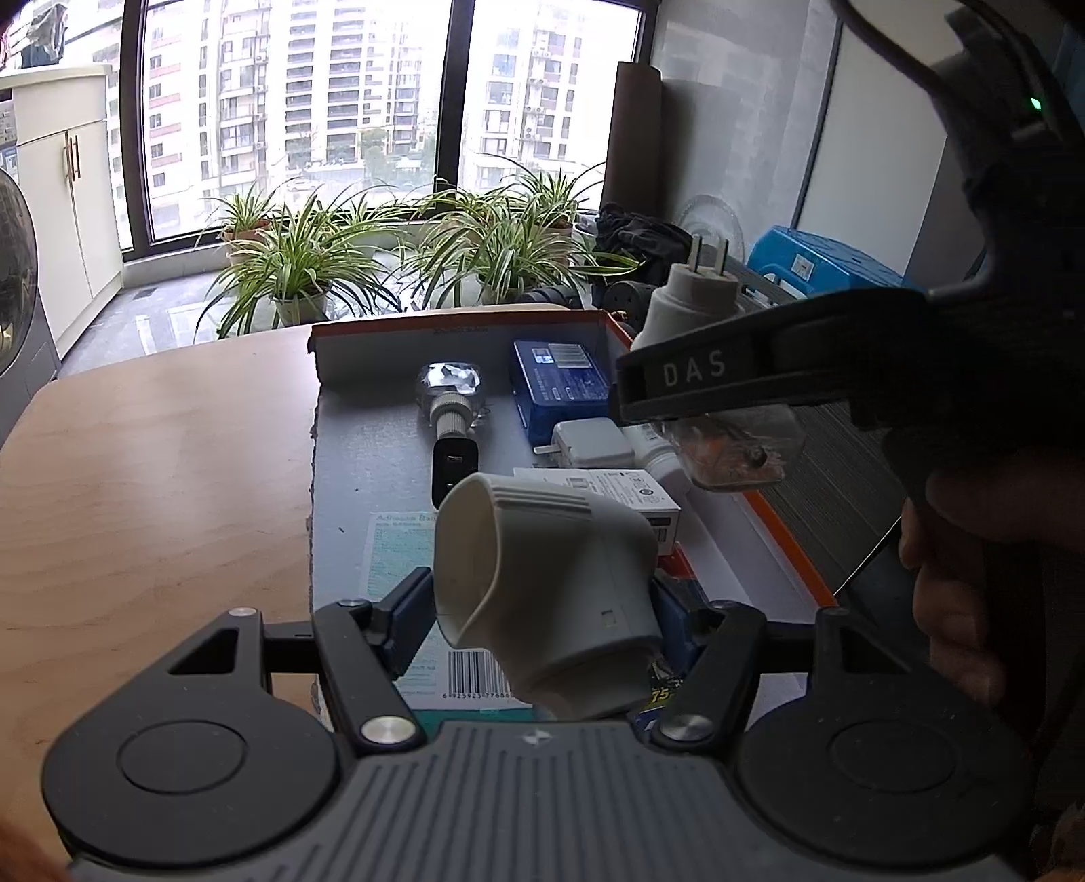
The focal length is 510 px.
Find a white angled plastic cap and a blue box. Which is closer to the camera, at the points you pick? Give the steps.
White angled plastic cap: at (543, 584), depth ≈ 11.6 cm
Blue box: at (560, 380), depth ≈ 32.6 cm
Comparison: 11.6 < 32.6
Closer to the camera: white angled plastic cap
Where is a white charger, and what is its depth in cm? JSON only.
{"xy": [590, 442], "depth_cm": 29.3}
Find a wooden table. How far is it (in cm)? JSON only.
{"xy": [156, 475], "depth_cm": 26.4}
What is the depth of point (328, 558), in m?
0.24
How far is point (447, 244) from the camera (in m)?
1.09
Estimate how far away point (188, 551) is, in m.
0.23
